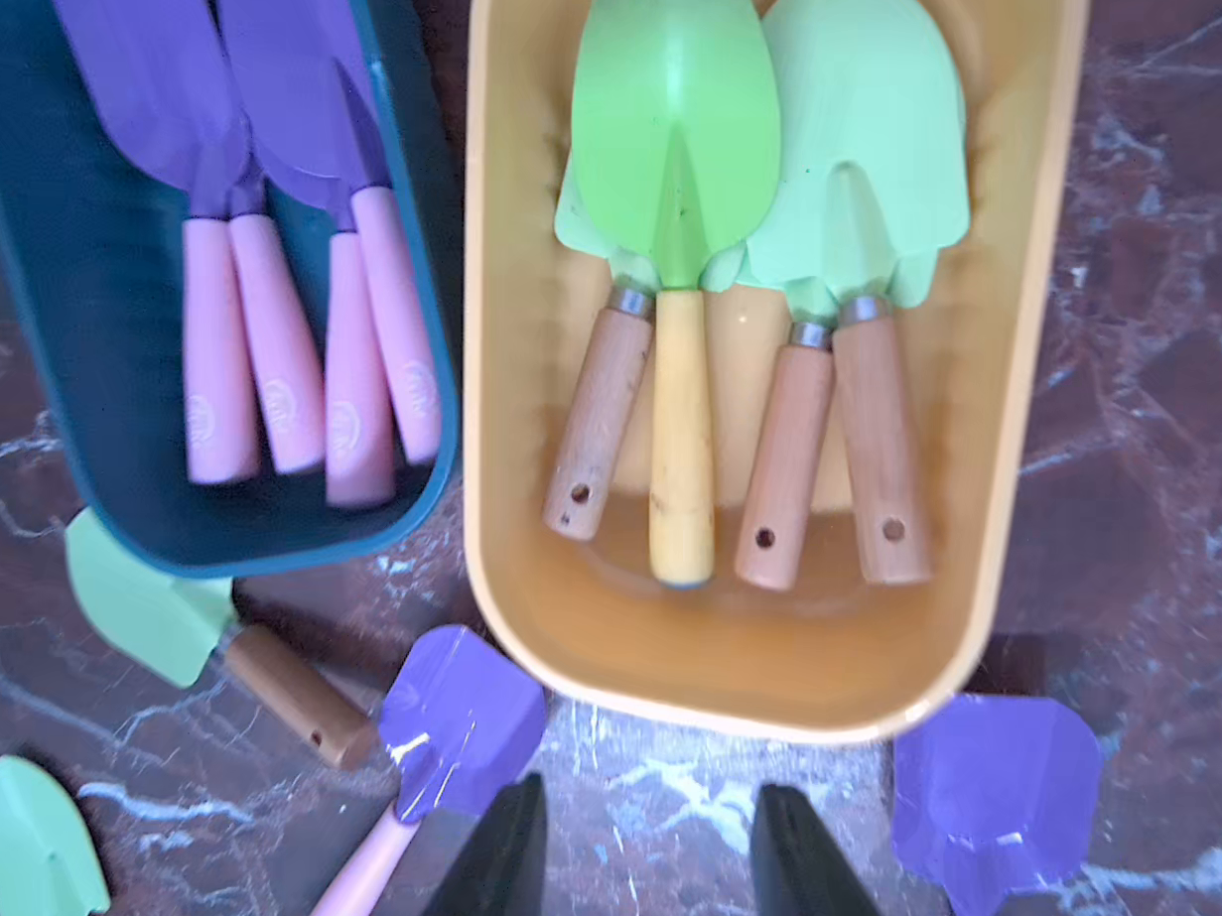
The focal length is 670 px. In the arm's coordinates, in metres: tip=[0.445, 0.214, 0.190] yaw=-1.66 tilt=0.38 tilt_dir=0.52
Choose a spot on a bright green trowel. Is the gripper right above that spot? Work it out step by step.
Bright green trowel: at (677, 118)
Spot straight below the gripper: (743, 519)
Gap right in the picture ≈ -0.026 m
Gap up in the picture ≈ 0.127 m
Picture right, in the arm's axes = (cos(yaw), sin(yaw)) = (cos(-1.66), sin(-1.66)) = (-0.089, -0.996)
Picture up, in the arm's axes = (-sin(yaw), cos(yaw)) = (0.996, -0.089)
Move = gap right × picture right + gap up × picture up = -0.026 × (-0.089, -0.996) + 0.127 × (0.996, -0.089) = (0.129, 0.015) m
Target = tip + move = (0.445, 0.214) + (0.129, 0.015) = (0.574, 0.229) m
Length of the move = √(0.129² + 0.015²) = 0.130 m
Lined up (within 0.02 m)? 0.130 ≥ 0.02, so no
